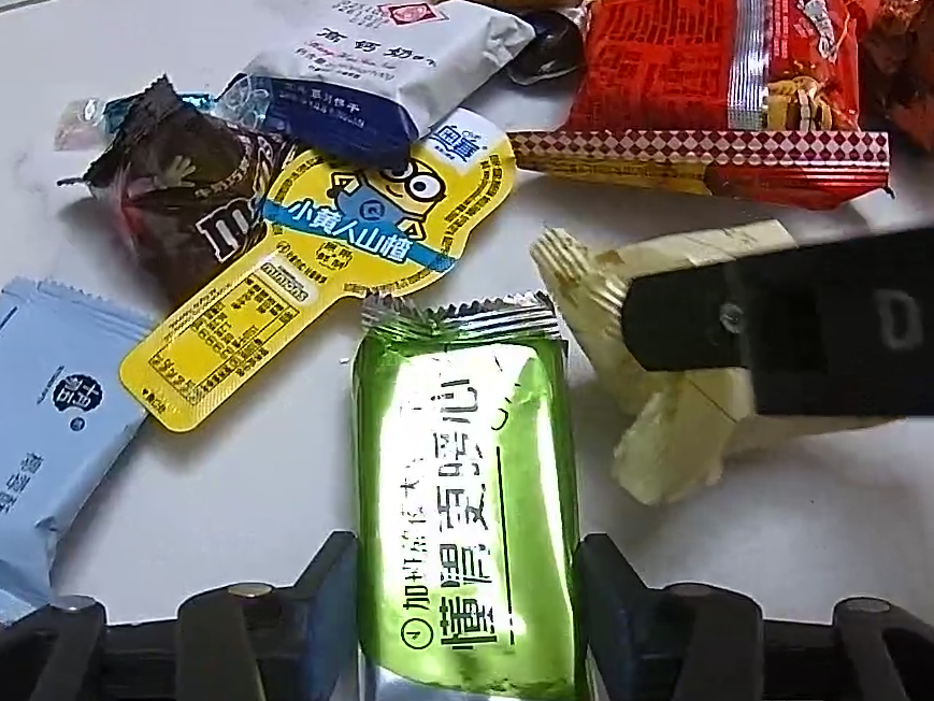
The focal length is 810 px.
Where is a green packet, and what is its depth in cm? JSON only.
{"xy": [469, 524], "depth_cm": 14.8}
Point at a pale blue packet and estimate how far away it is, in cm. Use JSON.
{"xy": [27, 416], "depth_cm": 16.1}
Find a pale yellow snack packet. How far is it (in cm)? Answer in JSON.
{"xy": [690, 416], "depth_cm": 14.3}
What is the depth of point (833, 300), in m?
0.080
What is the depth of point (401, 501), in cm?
15.1
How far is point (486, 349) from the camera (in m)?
0.167
